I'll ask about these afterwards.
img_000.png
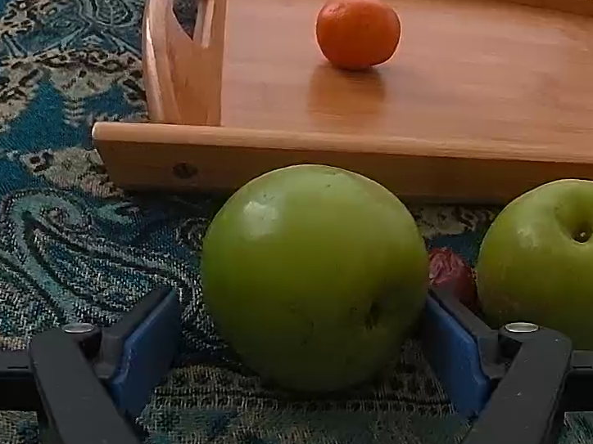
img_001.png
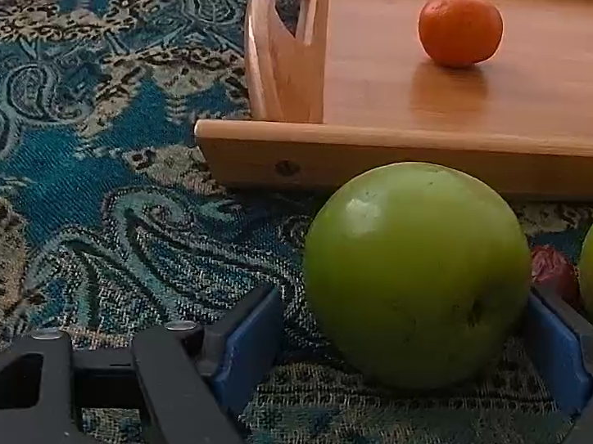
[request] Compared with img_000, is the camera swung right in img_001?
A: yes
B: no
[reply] B: no
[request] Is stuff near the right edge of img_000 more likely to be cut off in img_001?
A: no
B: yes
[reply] B: yes
